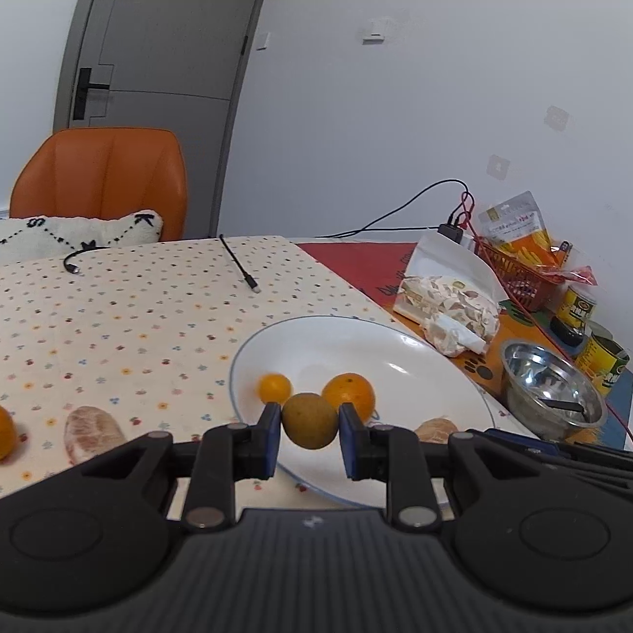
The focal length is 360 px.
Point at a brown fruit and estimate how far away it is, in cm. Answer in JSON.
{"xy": [309, 418], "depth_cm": 14.5}
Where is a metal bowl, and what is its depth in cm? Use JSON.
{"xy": [533, 372], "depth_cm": 36.7}
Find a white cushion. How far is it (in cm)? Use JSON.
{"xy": [11, 240], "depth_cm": 57.9}
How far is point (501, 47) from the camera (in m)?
0.620
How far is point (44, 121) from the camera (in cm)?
102.3
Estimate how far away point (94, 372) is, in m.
0.258
